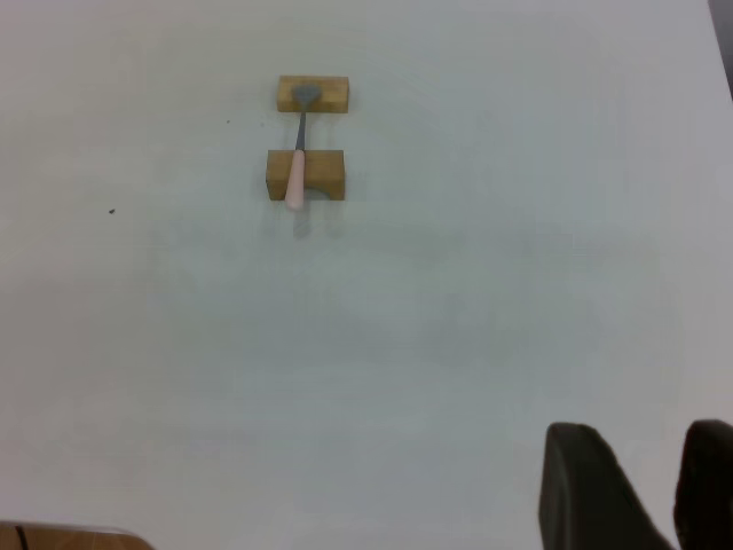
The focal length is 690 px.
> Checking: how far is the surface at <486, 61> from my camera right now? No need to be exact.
approx. 65 cm
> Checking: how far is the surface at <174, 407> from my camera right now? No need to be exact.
approx. 48 cm
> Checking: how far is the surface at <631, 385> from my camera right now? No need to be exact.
approx. 50 cm
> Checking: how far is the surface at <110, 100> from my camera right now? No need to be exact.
approx. 62 cm
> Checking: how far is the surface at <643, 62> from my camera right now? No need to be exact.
approx. 65 cm
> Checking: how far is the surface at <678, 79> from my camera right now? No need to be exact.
approx. 64 cm
